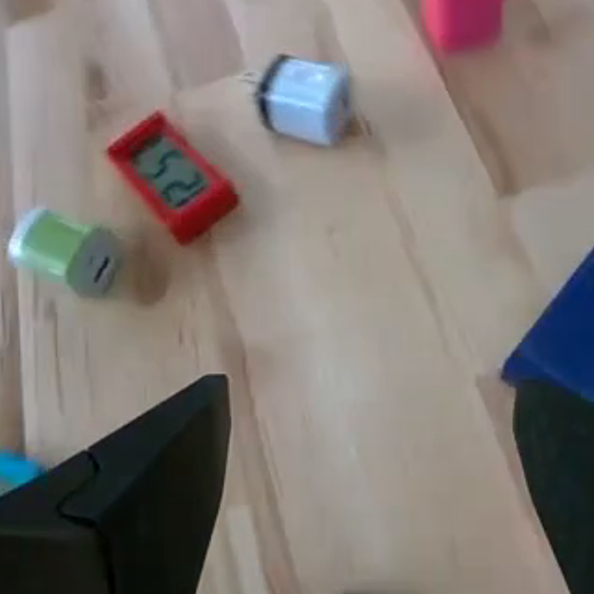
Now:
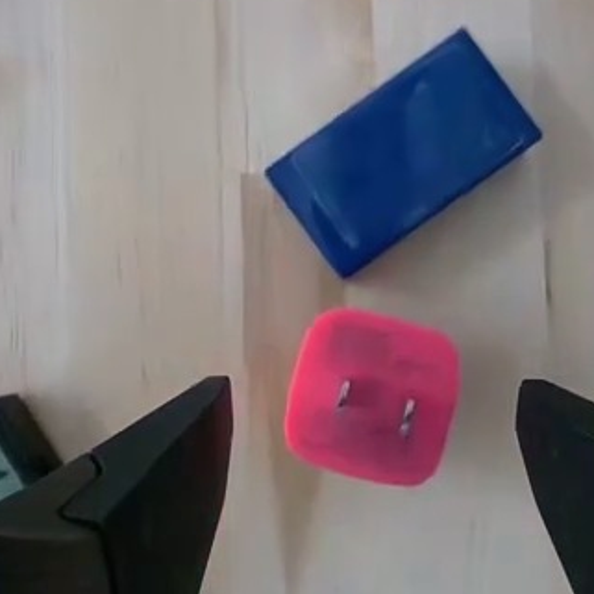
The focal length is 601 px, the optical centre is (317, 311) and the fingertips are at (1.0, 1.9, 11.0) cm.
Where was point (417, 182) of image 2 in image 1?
out of view
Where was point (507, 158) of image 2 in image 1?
out of view
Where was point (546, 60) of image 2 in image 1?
out of view
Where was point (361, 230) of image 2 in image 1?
[589, 386]
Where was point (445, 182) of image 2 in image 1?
out of view
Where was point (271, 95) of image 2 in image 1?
[477, 319]
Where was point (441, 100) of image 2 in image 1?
out of view
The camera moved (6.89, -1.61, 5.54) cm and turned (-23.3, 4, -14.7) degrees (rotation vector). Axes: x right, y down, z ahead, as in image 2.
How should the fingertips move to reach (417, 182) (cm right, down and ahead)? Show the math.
In image 1: out of view, so can't triangulate
Estimated depth ≈ 15.1 cm
Right of the camera = (x − centre x) × depth / focal length = (417 − 317) × 15.1 / 601 = 2.5 cm
Down from the camera = (y − centre y) × depth / focal length = (182 − 311) × 15.1 / 601 = -3.2 cm
From the fingertips = (right, down, depth) − fingertips = (2.5, -3.2, 15.1) − (1.0, 1.9, 11.0) = (1.5, -5.1, 4.1) cm
Is that point where the fingertips would close? no
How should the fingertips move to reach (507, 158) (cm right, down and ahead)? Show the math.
In image 1: out of view, so can't triangulate
Estimated depth ≈ 15.0 cm
Right of the camera = (x − centre x) × depth / focal length = (507 − 317) × 15.0 / 601 = 4.7 cm
Down from the camera = (y − centre y) × depth / focal length = (158 − 311) × 15.0 / 601 = -3.8 cm
From the fingertips = (right, down, depth) − fingertips = (4.7, -3.8, 15.0) − (1.0, 1.9, 11.0) = (3.7, -5.7, 4.0) cm
Is that point where the fingertips would close? no
